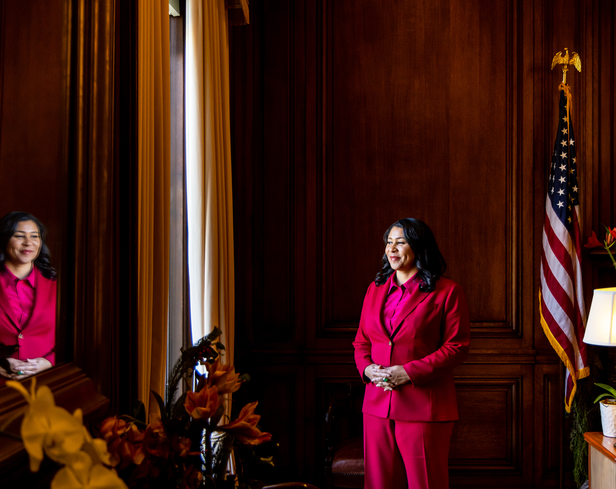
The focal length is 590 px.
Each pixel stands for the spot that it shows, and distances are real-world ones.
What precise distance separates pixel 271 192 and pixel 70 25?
9.20 ft

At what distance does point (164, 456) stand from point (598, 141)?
4.05 meters

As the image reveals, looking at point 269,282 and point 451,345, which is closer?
point 451,345

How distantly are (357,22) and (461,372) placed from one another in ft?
8.25

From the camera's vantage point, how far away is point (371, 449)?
9.57ft

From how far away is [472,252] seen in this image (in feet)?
13.5

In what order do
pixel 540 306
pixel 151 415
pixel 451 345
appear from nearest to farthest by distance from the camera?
pixel 151 415 < pixel 451 345 < pixel 540 306

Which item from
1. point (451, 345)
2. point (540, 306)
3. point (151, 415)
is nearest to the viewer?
point (151, 415)

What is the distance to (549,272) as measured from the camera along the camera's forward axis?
3796 mm

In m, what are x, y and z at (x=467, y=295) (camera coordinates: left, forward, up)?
(-1.09, 4.09, -0.35)

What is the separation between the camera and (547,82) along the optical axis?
4.08 m

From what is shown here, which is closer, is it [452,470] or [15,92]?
[15,92]

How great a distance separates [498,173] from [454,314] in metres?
1.59

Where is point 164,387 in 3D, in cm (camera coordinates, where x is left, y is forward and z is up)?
(49, 201, -48)

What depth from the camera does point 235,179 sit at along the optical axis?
13.4ft

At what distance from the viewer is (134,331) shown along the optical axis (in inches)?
67.0

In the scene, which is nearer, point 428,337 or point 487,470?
point 428,337

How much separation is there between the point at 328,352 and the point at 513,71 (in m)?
2.31

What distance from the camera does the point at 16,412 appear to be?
3.02 feet

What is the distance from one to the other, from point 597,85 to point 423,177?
1.33 m

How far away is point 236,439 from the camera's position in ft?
2.96

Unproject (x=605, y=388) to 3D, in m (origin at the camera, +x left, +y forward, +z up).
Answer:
(-1.68, 3.38, -0.81)

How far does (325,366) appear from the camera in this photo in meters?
4.05
